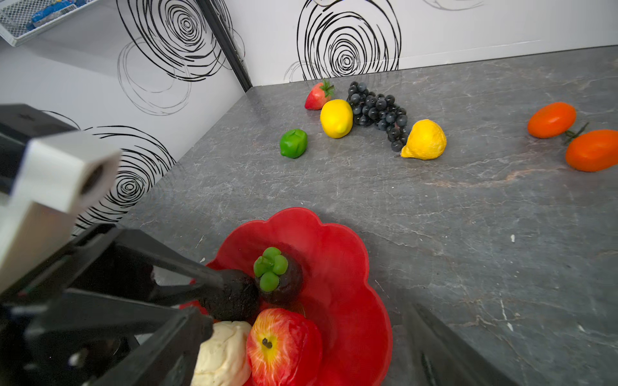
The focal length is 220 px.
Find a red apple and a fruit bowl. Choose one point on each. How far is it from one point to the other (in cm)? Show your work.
Red apple: at (284, 341), depth ≈ 19.2 cm
Fruit bowl: at (340, 302), depth ≈ 25.4 cm
Offset in the image plane ≈ 6.0 cm
Depth offset = 25.4 − 19.2 = 6.2 cm
Straight-line distance = √(offset in the image plane² + depth offset²) = √(6.0² + 6.2²) = 8.6 cm
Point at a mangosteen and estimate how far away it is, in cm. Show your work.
Position in the image: (277, 271)
Edges: (254, 264), (299, 292)
Size in pixels = √((299 − 254)² + (292 − 264)²) = 53 px
Actual size ≈ 6.3 cm
Distance = focal length × actual size ÷ size in pixels = 220 × 6.3 ÷ 53 = 26.2 cm
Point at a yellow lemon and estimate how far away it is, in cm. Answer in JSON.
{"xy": [426, 145], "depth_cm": 31.1}
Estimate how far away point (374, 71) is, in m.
0.612
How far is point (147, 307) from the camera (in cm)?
12.4
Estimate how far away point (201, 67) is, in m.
0.745
